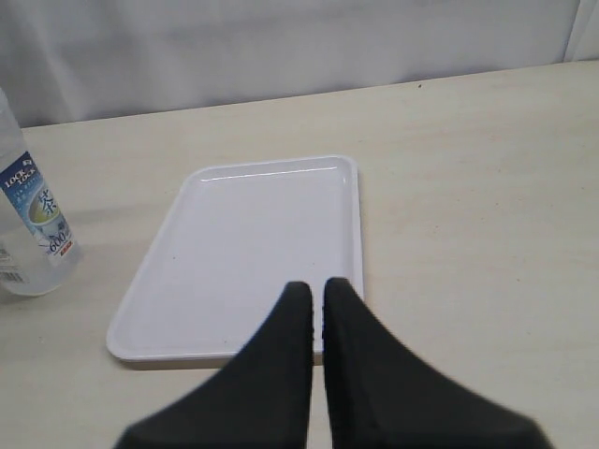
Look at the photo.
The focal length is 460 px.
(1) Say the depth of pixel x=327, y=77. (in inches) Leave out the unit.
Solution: 27.6
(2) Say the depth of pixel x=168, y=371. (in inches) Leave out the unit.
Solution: 13.1
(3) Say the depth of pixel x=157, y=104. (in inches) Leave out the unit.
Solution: 29.0
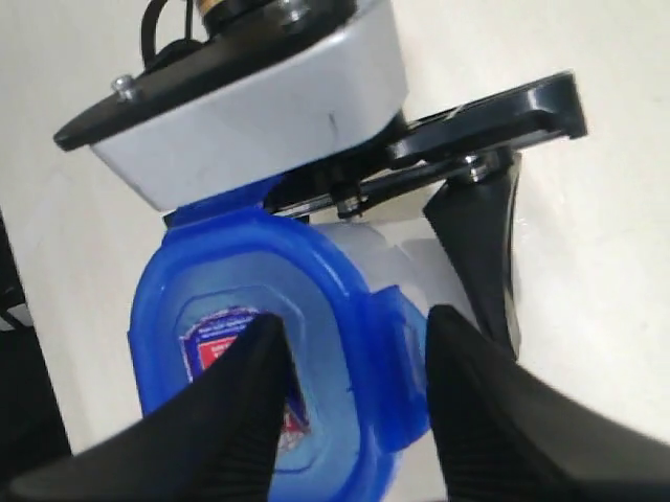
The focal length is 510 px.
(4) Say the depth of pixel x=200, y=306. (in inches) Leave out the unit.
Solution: 5.2
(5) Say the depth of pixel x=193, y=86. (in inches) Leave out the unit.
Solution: 4.0
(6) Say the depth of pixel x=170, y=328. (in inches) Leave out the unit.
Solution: 5.3
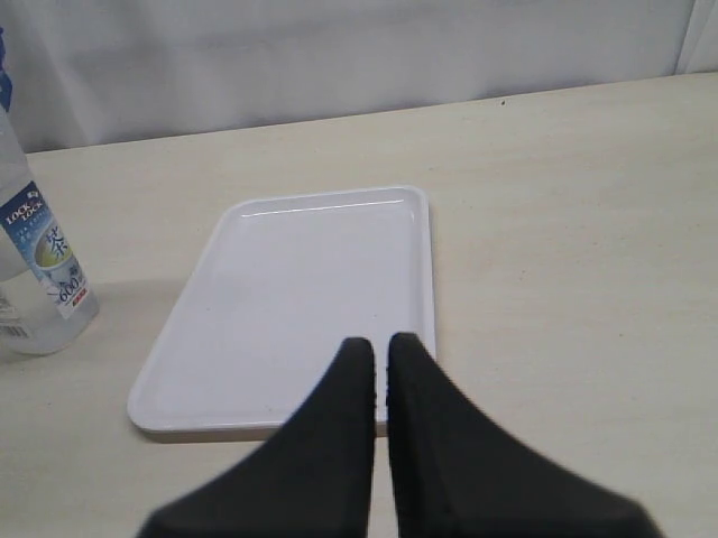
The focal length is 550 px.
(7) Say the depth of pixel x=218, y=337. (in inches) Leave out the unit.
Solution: 15.9
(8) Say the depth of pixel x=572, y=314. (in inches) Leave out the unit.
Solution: 14.9
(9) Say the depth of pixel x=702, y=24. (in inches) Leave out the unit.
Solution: 25.2
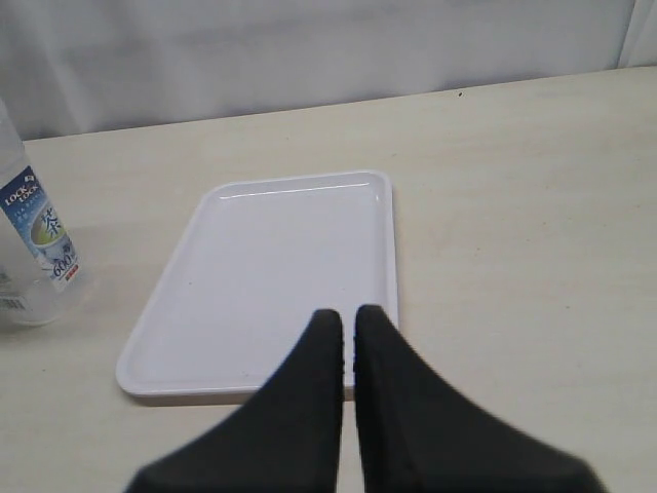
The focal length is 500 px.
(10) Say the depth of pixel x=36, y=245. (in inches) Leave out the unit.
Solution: 15.1
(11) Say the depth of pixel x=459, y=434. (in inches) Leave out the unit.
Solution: 2.5
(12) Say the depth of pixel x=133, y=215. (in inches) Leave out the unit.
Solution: 21.3
